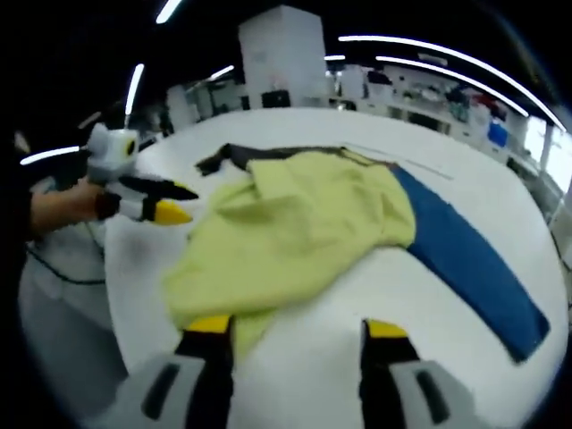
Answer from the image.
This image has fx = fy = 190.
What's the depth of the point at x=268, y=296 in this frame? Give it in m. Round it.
0.15 meters
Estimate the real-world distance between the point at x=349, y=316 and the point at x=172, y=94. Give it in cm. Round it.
655 centimeters
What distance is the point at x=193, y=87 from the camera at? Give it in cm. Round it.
384 centimeters
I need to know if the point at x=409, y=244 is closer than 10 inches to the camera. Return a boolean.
true
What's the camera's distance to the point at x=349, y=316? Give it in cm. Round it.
13 centimeters
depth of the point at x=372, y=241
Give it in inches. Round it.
7 inches
